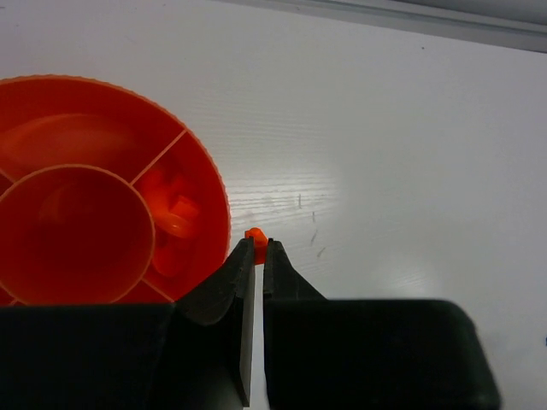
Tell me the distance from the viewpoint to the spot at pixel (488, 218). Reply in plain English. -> It's roughly 17.7 inches from the lens.
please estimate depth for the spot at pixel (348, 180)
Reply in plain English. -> Roughly 13.5 inches.
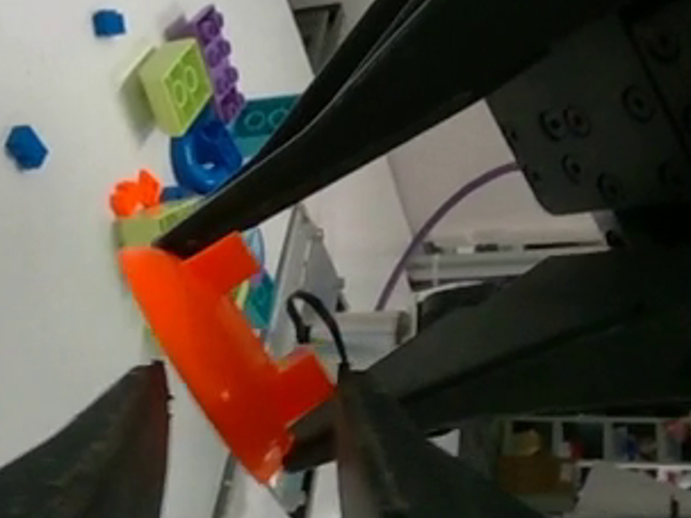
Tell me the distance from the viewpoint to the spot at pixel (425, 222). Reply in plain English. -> It's roughly 37.1 inches from the lens.
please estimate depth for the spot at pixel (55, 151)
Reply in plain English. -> Roughly 14.9 inches.
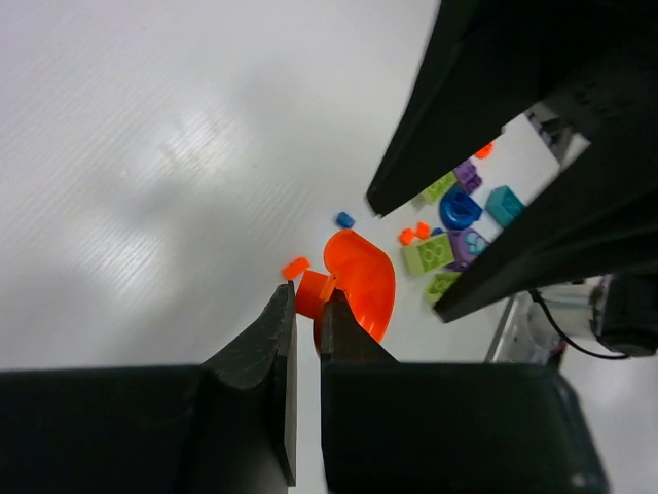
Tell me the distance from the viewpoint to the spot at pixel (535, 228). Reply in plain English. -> It's roughly 4.0 inches from the lens.
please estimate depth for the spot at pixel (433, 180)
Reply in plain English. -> Roughly 6.2 inches.
